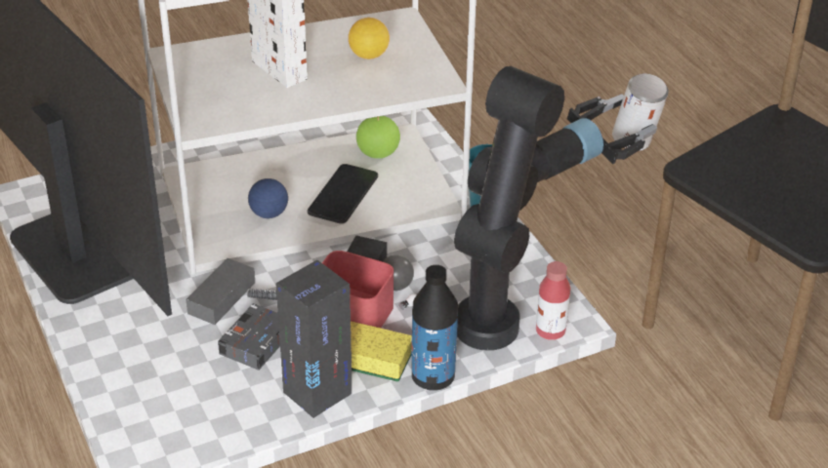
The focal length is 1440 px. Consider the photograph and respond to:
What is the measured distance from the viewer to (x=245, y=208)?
240.6 cm

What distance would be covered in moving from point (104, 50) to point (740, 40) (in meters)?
1.92

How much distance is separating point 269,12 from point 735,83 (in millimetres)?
2322

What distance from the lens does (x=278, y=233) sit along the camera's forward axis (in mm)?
2356

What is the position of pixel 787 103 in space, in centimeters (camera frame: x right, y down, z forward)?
(85.1, -29.7, 328.0)

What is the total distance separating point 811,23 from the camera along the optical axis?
3139 millimetres

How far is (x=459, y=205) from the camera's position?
2419 mm

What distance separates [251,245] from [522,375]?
1.636 ft

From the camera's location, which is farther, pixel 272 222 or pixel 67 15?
pixel 67 15

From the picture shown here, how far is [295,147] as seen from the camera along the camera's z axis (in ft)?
8.33

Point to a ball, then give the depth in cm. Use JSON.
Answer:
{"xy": [400, 271], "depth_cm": 223.6}

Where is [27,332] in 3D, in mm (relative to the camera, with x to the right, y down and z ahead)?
(-901, 231, 3360)

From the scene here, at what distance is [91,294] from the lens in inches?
88.50

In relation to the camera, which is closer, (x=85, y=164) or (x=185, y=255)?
(x=85, y=164)

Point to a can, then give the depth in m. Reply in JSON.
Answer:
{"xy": [641, 106], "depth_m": 2.310}

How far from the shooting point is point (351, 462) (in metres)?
3.06

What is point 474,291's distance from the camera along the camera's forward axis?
83.98 inches

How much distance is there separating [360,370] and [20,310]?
5.079 ft

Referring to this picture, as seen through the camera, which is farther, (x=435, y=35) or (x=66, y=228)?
(x=435, y=35)
